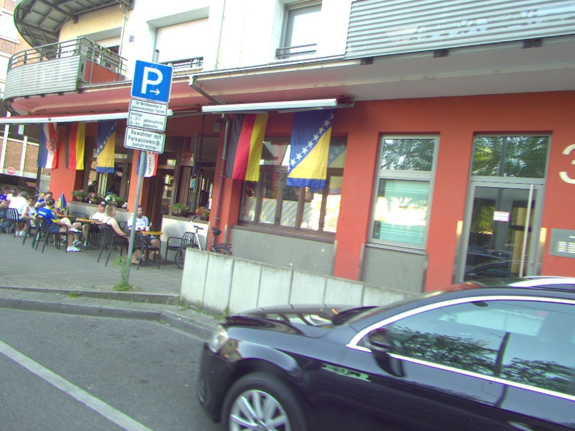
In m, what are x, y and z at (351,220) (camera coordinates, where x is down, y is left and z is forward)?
(0.09, -1.24, 6.93)

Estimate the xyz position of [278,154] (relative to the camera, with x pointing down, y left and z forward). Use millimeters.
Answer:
(-2148, 325, 13337)

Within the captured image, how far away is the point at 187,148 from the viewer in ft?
33.3

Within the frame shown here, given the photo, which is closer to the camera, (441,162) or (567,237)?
(567,237)

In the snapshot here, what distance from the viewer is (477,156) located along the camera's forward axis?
607cm

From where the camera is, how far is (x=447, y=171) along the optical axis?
6.15 m

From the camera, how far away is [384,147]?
6.90 meters

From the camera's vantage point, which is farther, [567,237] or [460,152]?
[460,152]

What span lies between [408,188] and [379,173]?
0.60 metres

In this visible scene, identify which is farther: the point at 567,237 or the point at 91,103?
the point at 91,103

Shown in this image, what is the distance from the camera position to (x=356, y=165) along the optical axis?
6985 mm

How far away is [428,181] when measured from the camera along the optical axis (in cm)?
639

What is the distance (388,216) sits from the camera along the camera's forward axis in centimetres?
679

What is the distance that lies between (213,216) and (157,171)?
2777 millimetres

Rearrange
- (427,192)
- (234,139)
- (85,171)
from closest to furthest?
1. (427,192)
2. (234,139)
3. (85,171)

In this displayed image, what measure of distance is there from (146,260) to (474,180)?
7.17 meters

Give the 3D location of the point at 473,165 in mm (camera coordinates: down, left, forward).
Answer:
(-816, -3151, 6076)

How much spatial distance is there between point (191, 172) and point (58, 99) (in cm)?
446

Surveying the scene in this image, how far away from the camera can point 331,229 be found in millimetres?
7602

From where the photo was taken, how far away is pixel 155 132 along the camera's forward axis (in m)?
6.01

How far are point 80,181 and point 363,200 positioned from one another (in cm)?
979

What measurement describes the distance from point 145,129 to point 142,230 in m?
3.20

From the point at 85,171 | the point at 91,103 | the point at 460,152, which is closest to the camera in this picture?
the point at 460,152
